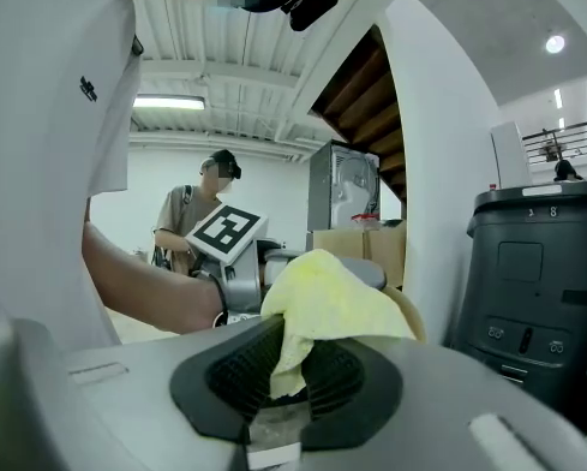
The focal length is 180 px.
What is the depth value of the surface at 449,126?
83.0 cm

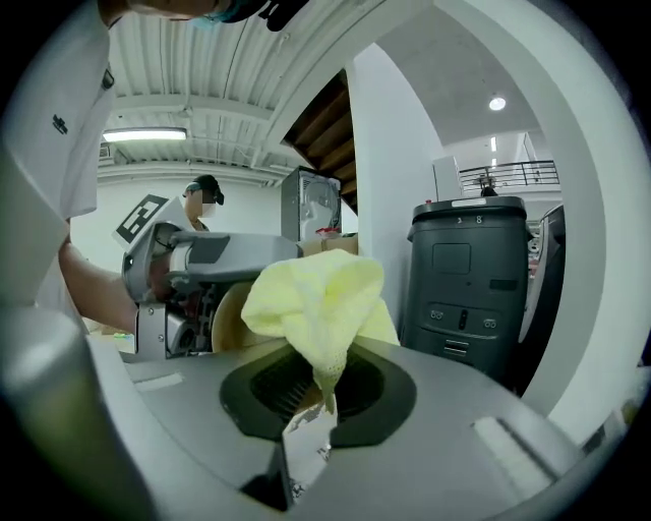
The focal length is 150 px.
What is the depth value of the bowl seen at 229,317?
10.5 cm

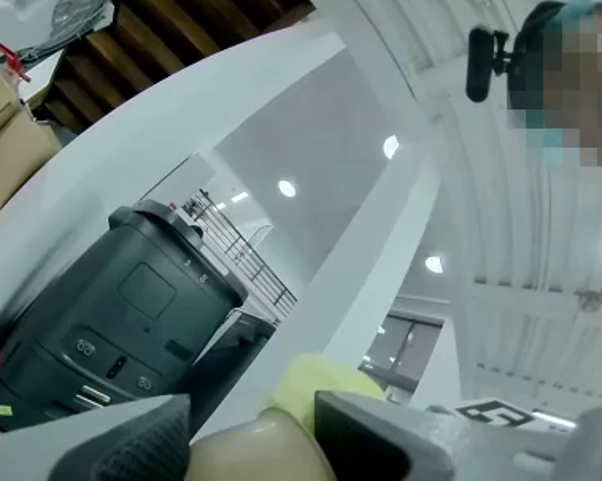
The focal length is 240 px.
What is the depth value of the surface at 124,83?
142.2 cm

